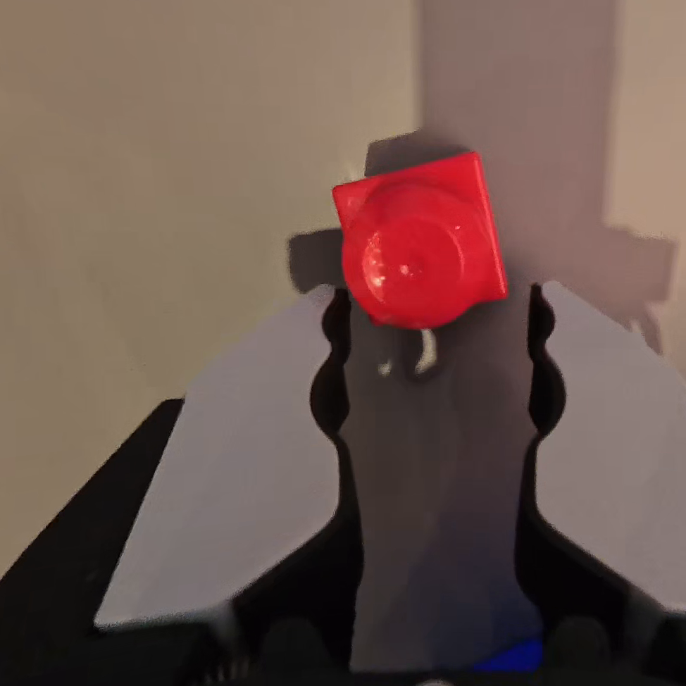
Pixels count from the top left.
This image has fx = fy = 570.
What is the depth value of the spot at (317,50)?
14.3 cm
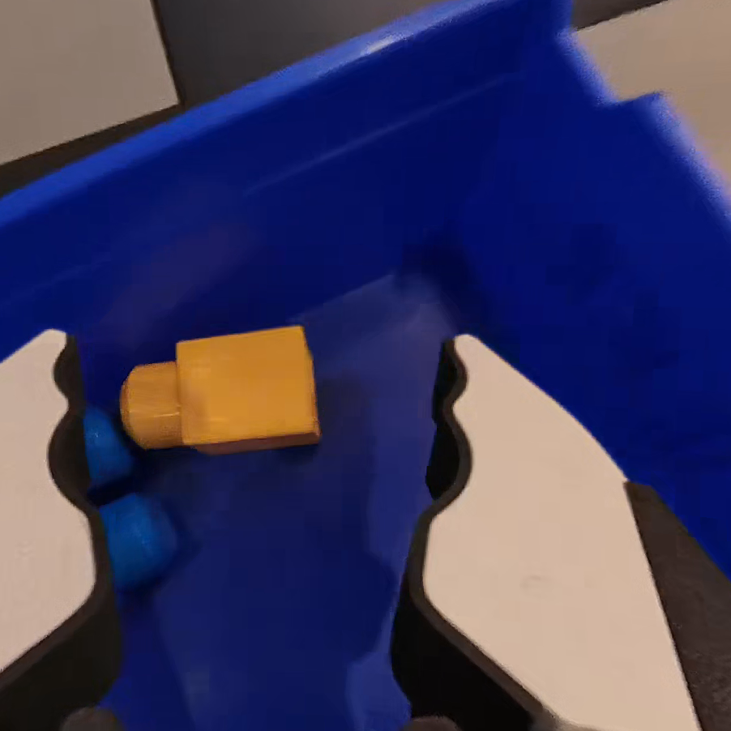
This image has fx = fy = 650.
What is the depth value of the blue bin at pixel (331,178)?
16.3 cm
